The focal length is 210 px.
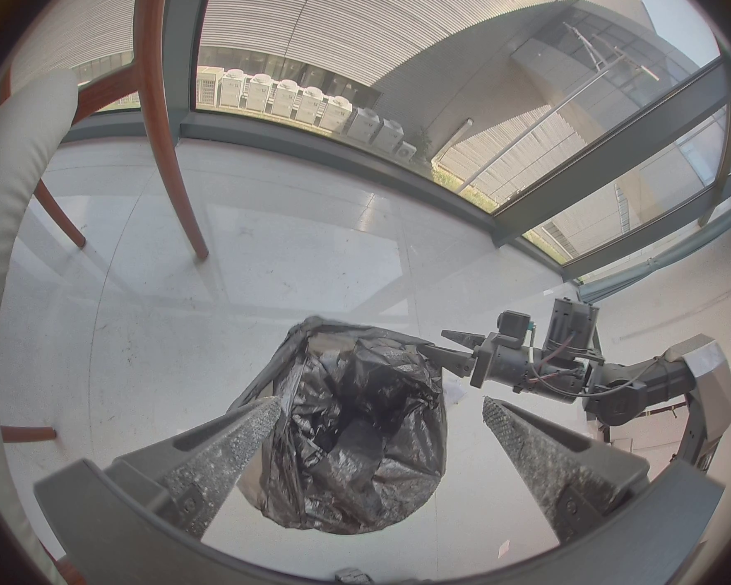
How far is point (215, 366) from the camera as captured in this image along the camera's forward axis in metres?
0.356

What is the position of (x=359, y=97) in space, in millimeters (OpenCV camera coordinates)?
(-24, -596, 520)

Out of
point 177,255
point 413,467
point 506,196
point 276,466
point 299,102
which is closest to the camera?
point 276,466

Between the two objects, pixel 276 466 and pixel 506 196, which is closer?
pixel 276 466

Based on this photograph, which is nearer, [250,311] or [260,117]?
[250,311]

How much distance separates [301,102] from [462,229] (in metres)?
0.832

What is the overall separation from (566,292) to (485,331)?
1863mm

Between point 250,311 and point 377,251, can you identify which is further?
point 377,251

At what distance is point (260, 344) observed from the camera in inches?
16.18

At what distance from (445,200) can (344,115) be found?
52.8 cm

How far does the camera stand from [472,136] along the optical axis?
2.096 feet

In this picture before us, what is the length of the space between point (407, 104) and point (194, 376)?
2.981 feet

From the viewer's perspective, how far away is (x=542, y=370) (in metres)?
0.199

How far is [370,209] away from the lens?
2.278ft

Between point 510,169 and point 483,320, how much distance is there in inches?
27.08

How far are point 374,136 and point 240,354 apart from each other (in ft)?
2.512

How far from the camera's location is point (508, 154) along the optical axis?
0.690 metres

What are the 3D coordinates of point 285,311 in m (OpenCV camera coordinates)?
(-0.177, 0.042, 0.460)

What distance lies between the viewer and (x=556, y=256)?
4.845 ft

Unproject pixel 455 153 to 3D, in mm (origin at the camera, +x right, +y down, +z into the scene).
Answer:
(349, -546, 715)

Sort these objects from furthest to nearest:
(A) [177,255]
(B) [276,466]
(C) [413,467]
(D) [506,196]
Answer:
(D) [506,196]
(A) [177,255]
(C) [413,467]
(B) [276,466]

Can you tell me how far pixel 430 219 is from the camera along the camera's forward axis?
843 mm

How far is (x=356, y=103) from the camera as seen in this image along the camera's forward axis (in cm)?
53.9
